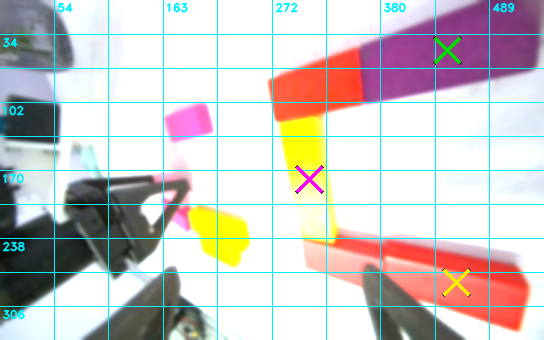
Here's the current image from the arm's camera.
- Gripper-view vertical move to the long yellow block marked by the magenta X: up
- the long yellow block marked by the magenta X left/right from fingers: right: 29 millimeters
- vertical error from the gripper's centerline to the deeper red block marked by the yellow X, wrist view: down: 15 millimeters
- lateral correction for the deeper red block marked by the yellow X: right
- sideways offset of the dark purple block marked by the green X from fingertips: right: 77 millimeters
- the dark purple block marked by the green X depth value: 82 millimeters
